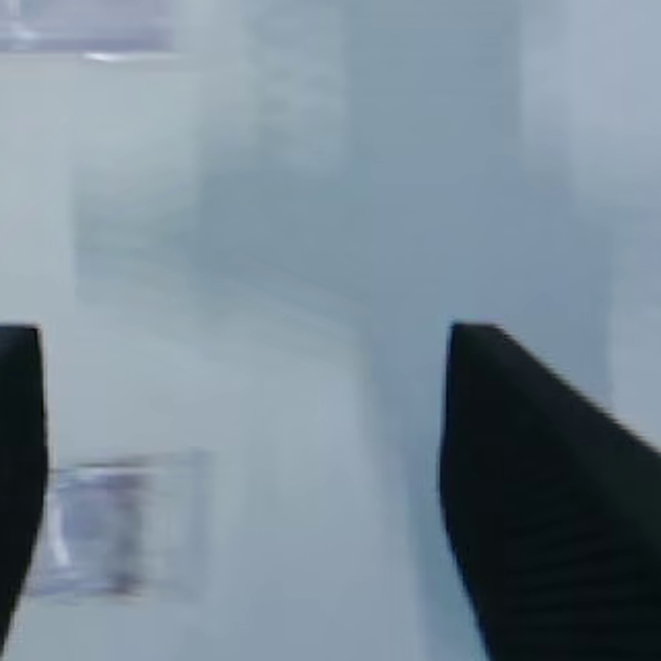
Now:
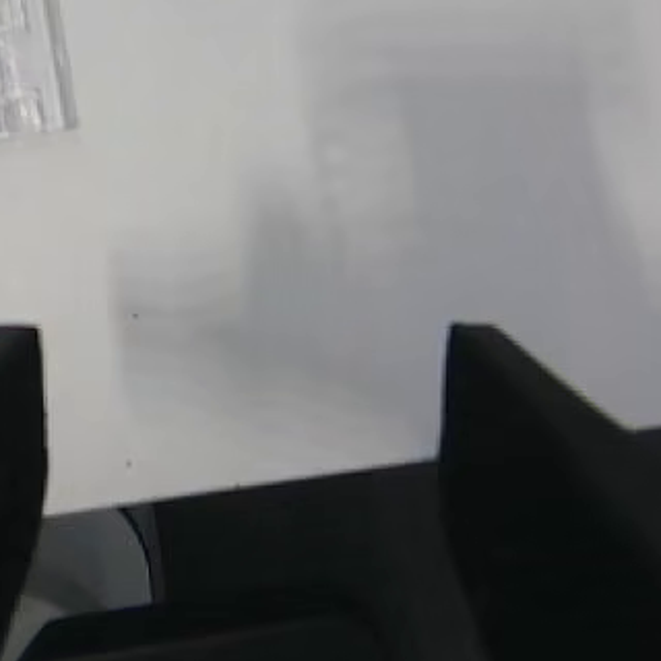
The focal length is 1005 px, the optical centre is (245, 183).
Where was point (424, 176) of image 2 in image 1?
out of view
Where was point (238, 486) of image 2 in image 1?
out of view
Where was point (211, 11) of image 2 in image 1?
out of view
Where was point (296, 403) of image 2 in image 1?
out of view
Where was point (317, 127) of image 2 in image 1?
out of view
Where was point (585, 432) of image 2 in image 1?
on the gripper
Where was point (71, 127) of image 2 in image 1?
out of view
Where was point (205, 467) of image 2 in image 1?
out of view
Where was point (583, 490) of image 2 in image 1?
on the gripper
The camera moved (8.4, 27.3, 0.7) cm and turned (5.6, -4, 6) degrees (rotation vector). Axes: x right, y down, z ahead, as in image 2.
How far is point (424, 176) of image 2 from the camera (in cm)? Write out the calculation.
In image 1: out of view, so can't triangulate
Depth ~ 26.2 cm
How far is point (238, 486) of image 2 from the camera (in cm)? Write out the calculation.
In image 1: out of view, so can't triangulate
Depth ~ 26.1 cm
